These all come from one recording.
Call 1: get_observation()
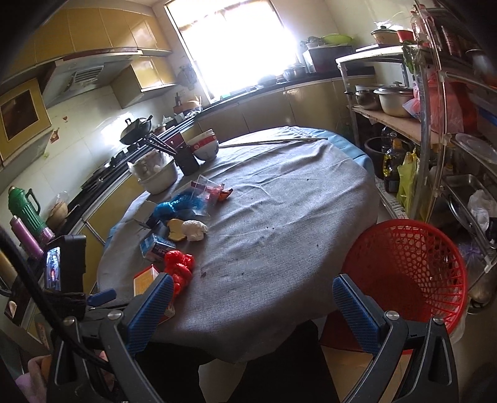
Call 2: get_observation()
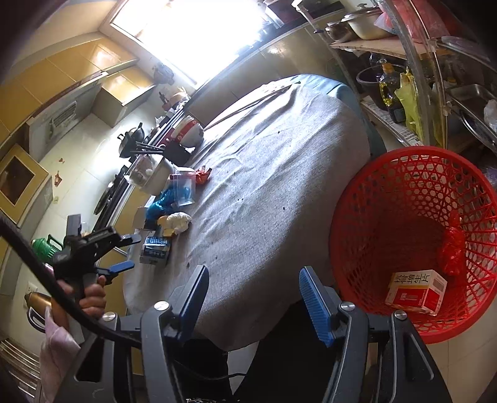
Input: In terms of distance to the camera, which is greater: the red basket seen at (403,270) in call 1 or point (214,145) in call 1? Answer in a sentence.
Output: From the camera's viewpoint, the farther of the red basket seen at (403,270) in call 1 and point (214,145) in call 1 is point (214,145) in call 1.
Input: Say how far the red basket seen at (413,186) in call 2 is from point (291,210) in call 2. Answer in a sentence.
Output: The vector from the red basket seen at (413,186) in call 2 to point (291,210) in call 2 has a length of 208 mm.
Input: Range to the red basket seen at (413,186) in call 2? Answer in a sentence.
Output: The distance between the lens and the red basket seen at (413,186) in call 2 is 210 mm.
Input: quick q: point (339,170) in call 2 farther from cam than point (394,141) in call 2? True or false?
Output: False.
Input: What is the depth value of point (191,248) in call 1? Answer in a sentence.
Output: Seen from the camera, point (191,248) in call 1 lies at a depth of 356 mm.
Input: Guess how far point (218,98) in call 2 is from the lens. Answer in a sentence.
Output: From where the picture was taken, point (218,98) in call 2 is about 1441 mm away.
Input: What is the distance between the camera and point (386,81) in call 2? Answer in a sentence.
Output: As far as I can tell, point (386,81) in call 2 is 457 mm from the camera.
